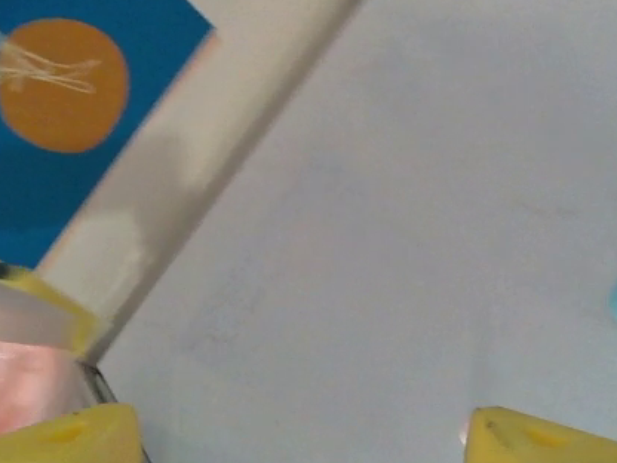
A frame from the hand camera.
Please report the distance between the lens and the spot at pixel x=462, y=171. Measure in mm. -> Roughly 564 mm.
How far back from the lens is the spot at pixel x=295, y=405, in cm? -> Somewhere near 54.1 cm.
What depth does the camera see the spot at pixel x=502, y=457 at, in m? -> Depth: 0.080 m.
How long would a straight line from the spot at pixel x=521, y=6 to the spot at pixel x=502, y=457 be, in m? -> Roughly 0.647 m.
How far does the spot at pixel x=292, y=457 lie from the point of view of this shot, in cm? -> The camera is 51.4 cm from the spot at pixel x=292, y=457.
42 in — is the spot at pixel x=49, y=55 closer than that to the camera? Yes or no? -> yes
